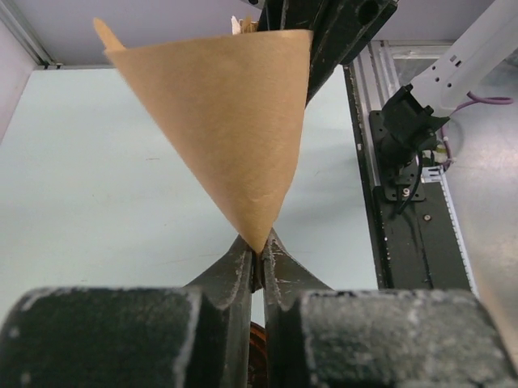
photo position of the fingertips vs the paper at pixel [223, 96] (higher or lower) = lower
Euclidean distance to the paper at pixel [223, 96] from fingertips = 8 centimetres
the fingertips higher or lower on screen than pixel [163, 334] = higher
